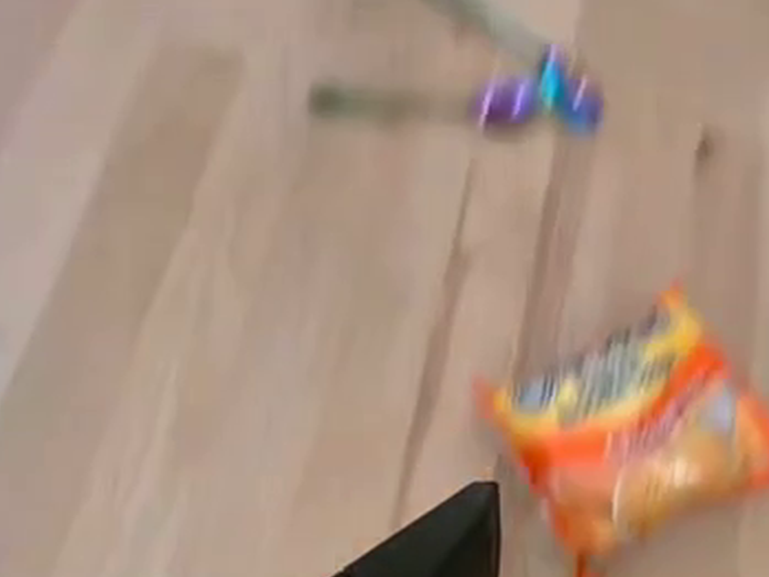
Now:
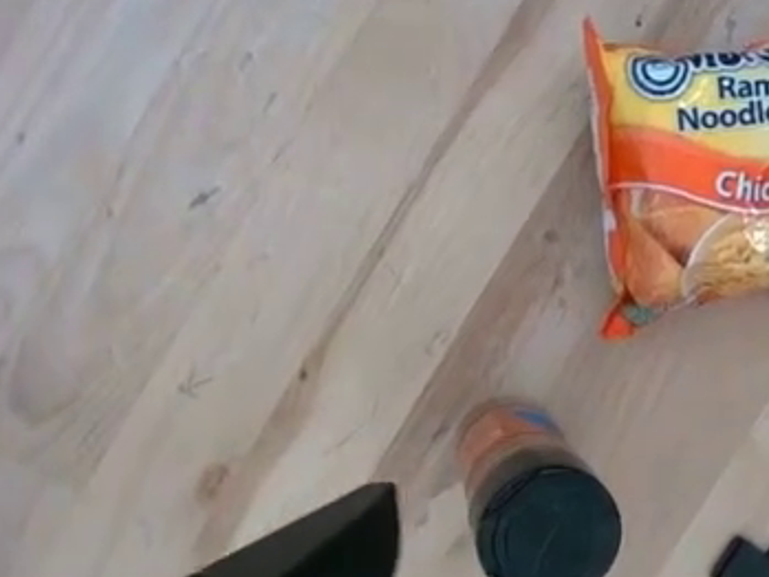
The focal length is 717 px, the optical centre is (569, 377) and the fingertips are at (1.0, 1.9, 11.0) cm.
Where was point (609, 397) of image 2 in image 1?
out of view
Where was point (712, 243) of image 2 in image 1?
[625, 489]
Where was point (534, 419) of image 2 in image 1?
out of view
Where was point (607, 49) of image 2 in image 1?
[493, 392]
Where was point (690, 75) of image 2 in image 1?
[556, 386]
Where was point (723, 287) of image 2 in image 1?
[651, 516]
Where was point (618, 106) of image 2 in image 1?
[515, 427]
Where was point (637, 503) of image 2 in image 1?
out of view
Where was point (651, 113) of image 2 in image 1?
[540, 423]
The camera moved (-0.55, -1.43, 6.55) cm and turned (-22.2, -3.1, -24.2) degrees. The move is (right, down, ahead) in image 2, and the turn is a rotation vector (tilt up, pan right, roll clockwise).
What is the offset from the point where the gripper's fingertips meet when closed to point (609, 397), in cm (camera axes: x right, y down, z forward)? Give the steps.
Match in image 1: out of view, so can't triangulate
Depth by eye ~ 32.1 cm
Right of the camera = (x - centre x) * depth / focal length = (609 - 569) * 32.1 / 717 = 1.8 cm
Down from the camera = (y - centre y) * depth / focal length = (397 - 377) * 32.1 / 717 = 0.9 cm
From the fingertips = (right, down, depth) - fingertips = (1.8, 0.9, 32.1) - (1.0, 1.9, 11.0) = (0.8, -1.0, 21.1) cm
Between the fingers? no
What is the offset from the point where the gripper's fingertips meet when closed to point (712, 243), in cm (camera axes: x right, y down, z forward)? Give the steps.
Match in image 1: (625, 489)
Lens distortion: small
Without the rotation = (625, 489) rotated by (22.2, 3.1, 24.2) degrees = (672, 237)
Disparity in x = 672 - 712 = -40 px
Pixels from centre = 672 - 569 = 103 px
Depth = (focal length * move right - pixels from centre * move ahead) / disparity = (717 * (-0.55) - 103 * 6.55) / (-40) = (-394.35 - 674.65) / (-40) = -1069 / (-40) = 26.7 cm
Right of the camera = (x - centre x) * depth / focal length = (712 - 569) * 26.7 / 717 = 5.3 cm
Down from the camera = (y - centre y) * depth / focal length = (243 - 377) * 26.7 / 717 = -5.0 cm
From the fingertips = (right, down, depth) - fingertips = (5.3, -5.0, 26.7) - (1.0, 1.9, 11.0) = (4.3, -6.9, 15.7) cm
Between the fingers? no
